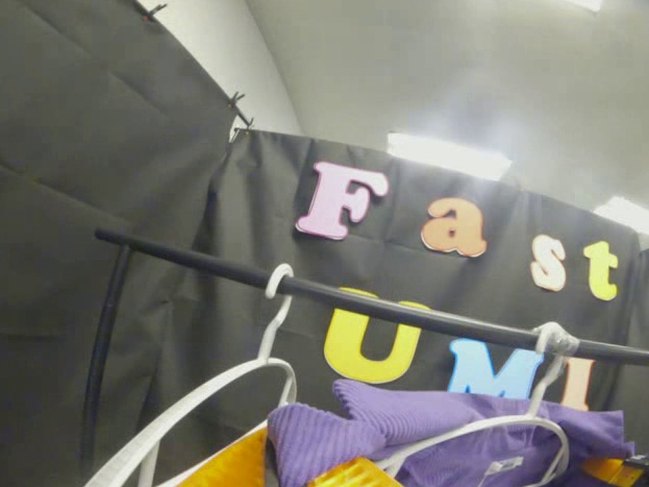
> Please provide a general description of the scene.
A black clothes rail holds white hangers, one of which carries a purple ribbed garment. Behind it, colourful letters are attached to a dark backdrop. Bright lights are visible on the pale ceiling above.
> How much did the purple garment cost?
The price of the purple garment cannot be determined from the photo.
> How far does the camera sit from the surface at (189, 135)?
1050 mm.
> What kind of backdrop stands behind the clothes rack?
The rack stands in front of dark fabric-like sheeting that is hung up as a backdrop.
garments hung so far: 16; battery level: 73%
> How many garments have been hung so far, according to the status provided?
16 garments
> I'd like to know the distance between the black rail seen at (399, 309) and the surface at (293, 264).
802 mm.
